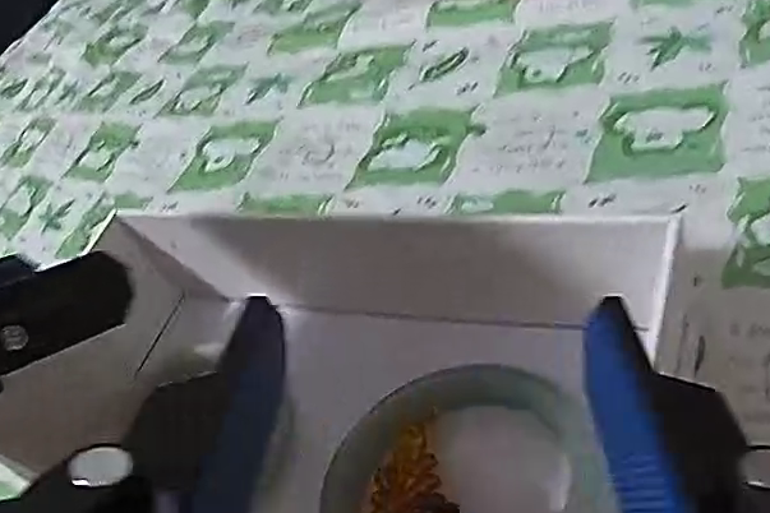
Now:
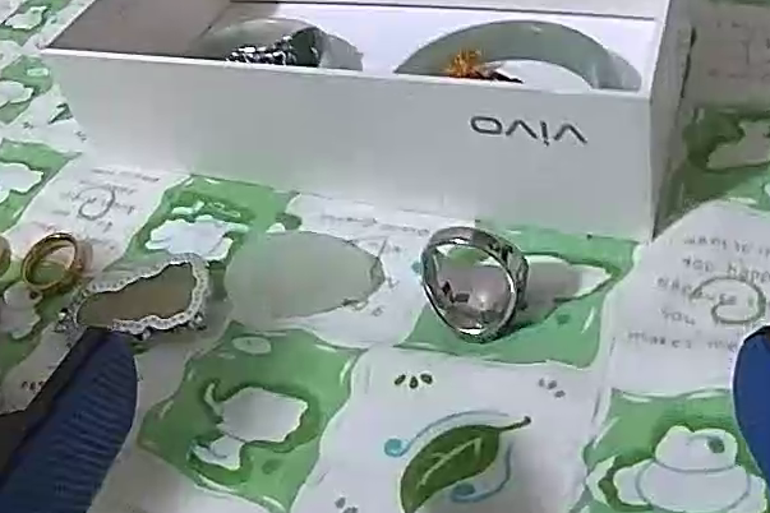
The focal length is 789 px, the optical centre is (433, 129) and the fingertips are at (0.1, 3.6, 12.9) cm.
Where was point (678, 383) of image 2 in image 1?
out of view
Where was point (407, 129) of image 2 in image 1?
out of view
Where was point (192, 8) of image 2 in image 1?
[132, 334]
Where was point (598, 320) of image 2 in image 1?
out of view
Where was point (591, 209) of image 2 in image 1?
out of view
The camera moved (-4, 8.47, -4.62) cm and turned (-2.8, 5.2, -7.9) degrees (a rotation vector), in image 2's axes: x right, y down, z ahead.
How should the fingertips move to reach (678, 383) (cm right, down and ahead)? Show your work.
Same point in image 1: out of view, so can't triangulate
Depth: about 15.0 cm
Right of the camera: about 5.0 cm
Down from the camera: about 5.2 cm
Offset = (right, down, depth) - fingertips = (5.0, 5.2, 15.0) - (0.1, 3.6, 12.9) = (4.9, 1.6, 2.1) cm
Between the fingers? no
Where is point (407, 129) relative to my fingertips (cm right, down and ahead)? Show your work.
Same point in image 1: out of view, so can't triangulate
Depth: about 18.6 cm
Right of the camera = (x - centre x) * depth / focal length = (407 - 433) * 18.6 / 789 = -0.6 cm
Down from the camera = (y - centre y) * depth / focal length = (129 - 129) * 18.6 / 789 = 0.0 cm
Offset = (right, down, depth) - fingertips = (-0.6, 0.0, 18.6) - (0.1, 3.6, 12.9) = (-0.7, -3.6, 5.7) cm
Between the fingers? no
